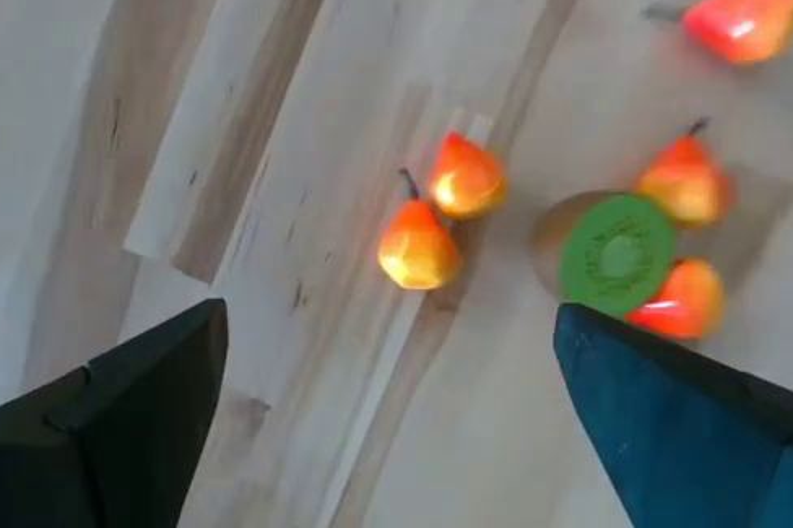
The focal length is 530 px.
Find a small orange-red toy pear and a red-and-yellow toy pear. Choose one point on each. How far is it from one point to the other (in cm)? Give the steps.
Small orange-red toy pear: at (745, 21), depth ≈ 19.1 cm
Red-and-yellow toy pear: at (470, 181), depth ≈ 19.7 cm
Difference across the image ≈ 11.6 cm
Depth difference = 19.7 − 19.1 = 0.6 cm
Straight-line distance = √(difference across the image² + depth difference²) = √(11.6² + 0.6²) = 11.6 cm
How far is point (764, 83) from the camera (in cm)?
21.3
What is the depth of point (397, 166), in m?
0.225
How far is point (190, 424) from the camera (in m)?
0.088
